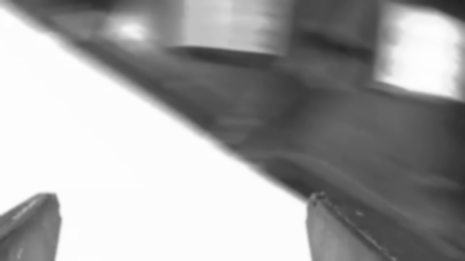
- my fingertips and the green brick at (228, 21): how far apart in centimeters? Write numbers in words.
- Fourteen centimetres
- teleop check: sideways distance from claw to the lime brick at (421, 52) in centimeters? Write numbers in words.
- Right by twelve centimetres
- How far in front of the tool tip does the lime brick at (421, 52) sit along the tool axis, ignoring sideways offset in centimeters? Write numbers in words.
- Thirteen centimetres
